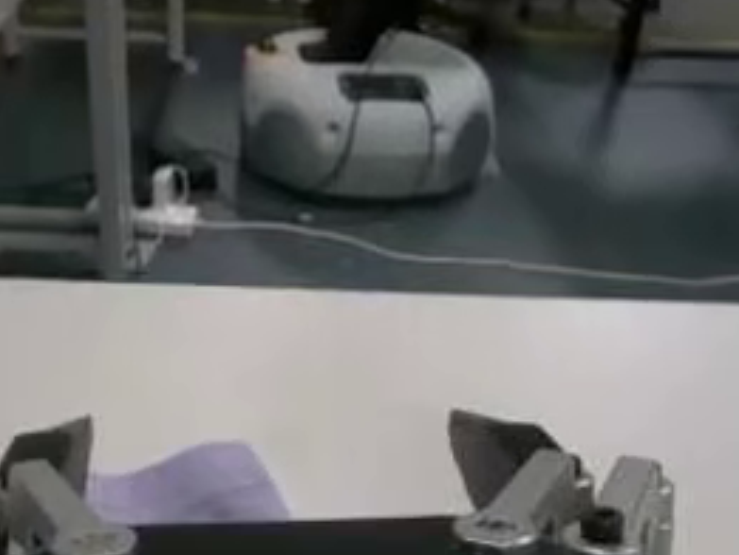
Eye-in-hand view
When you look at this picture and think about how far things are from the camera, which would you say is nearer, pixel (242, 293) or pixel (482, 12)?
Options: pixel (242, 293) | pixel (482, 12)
pixel (242, 293)
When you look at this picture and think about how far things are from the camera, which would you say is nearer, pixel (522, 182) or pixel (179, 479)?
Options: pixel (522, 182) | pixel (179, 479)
pixel (179, 479)
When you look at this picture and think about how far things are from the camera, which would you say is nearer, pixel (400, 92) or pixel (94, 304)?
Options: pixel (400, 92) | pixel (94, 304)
pixel (94, 304)
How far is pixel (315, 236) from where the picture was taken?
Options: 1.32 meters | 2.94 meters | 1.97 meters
1.97 meters
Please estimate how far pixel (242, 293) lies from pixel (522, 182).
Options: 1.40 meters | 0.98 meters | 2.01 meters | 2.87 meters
2.01 meters
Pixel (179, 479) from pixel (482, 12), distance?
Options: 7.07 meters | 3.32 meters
3.32 meters
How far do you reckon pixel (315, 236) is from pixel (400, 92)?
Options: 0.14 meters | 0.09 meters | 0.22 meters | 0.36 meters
0.36 meters
